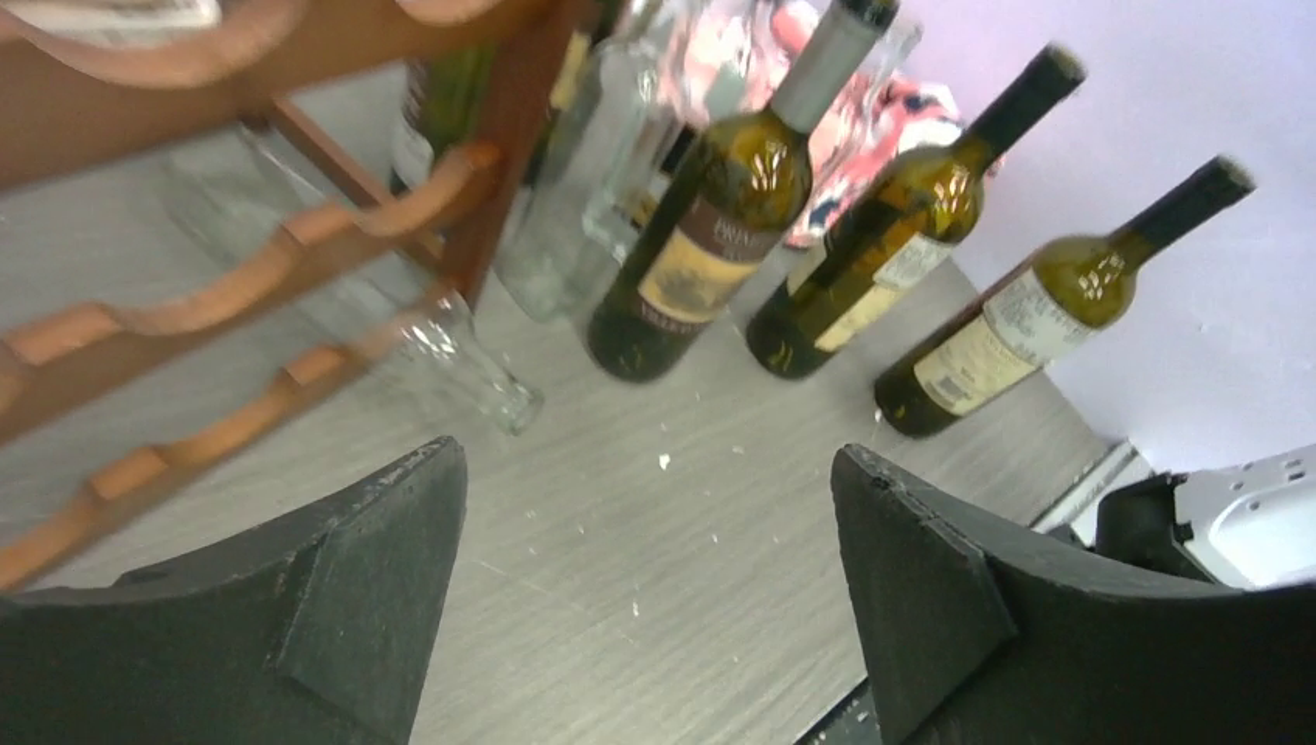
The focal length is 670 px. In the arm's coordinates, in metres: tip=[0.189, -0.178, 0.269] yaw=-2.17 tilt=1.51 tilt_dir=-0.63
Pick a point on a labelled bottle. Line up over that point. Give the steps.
Labelled bottle: pixel (742, 182)
Going straight down, the gripper lands at: (442, 686)
Error right in the image ~ 0.082 m
Error up in the image ~ 0.217 m
Image right, in the arm's axes = (cos(yaw), sin(yaw)) = (cos(-2.17), sin(-2.17)) = (-0.564, -0.826)
Image up, in the arm's axes = (-sin(yaw), cos(yaw)) = (0.826, -0.564)
Move = error right * image right + error up * image up = 0.082 * (-0.564, -0.826) + 0.217 * (0.826, -0.564) = (0.133, -0.190) m
Target = tip + move = (0.189, -0.178) + (0.133, -0.190) = (0.322, -0.368) m
Length of the move = sqrt(0.133**2 + (-0.190)**2) = 0.232 m
Already lined up (within 0.02 m)? 0.232 >= 0.02, so no
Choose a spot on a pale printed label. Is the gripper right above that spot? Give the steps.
Pale printed label: pixel (1026, 332)
Going straight down, the gripper lands at: (442, 686)
Error right in the image ~ 0.343 m
Error up in the image ~ 0.234 m
Image right, in the arm's axes = (cos(yaw), sin(yaw)) = (cos(-2.17), sin(-2.17)) = (-0.564, -0.826)
Image up, in the arm's axes = (-sin(yaw), cos(yaw)) = (0.826, -0.564)
Move = error right * image right + error up * image up = 0.343 * (-0.564, -0.826) + 0.234 * (0.826, -0.564) = (0.000, -0.415) m
Target = tip + move = (0.189, -0.178) + (0.000, -0.415) = (0.189, -0.593) m
Length of the move = sqrt(0.000**2 + (-0.415)**2) = 0.415 m
Lined up (within 0.02 m)? 0.415 >= 0.02, so no
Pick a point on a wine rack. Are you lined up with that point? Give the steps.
Wine rack: pixel (211, 81)
Going straight down, the gripper lands at: (442, 686)
Error right in the image ~ -0.125 m
Error up in the image ~ 0.103 m
Image right, in the arm's axes = (cos(yaw), sin(yaw)) = (cos(-2.17), sin(-2.17)) = (-0.564, -0.826)
Image up, in the arm's axes = (-sin(yaw), cos(yaw)) = (0.826, -0.564)
Move = error right * image right + error up * image up = -0.125 * (-0.564, -0.826) + 0.103 * (0.826, -0.564) = (0.156, 0.045) m
Target = tip + move = (0.189, -0.178) + (0.156, 0.045) = (0.345, -0.133) m
Length of the move = sqrt(0.156**2 + 0.045**2) = 0.162 m
Lined up (within 0.02 m)? 0.162 >= 0.02, so no
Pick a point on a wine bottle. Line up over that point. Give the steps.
Wine bottle: pixel (1062, 295)
Going straight down, the gripper lands at: (442, 686)
Error right in the image ~ 0.341 m
Error up in the image ~ 0.242 m
Image right, in the arm's axes = (cos(yaw), sin(yaw)) = (cos(-2.17), sin(-2.17)) = (-0.564, -0.826)
Image up, in the arm's axes = (-sin(yaw), cos(yaw)) = (0.826, -0.564)
Move = error right * image right + error up * image up = 0.341 * (-0.564, -0.826) + 0.242 * (0.826, -0.564) = (0.008, -0.418) m
Target = tip + move = (0.189, -0.178) + (0.008, -0.418) = (0.197, -0.596) m
Length of the move = sqrt(0.008**2 + (-0.418)**2) = 0.418 m
Already lined up (within 0.02 m)? 0.418 >= 0.02, so no
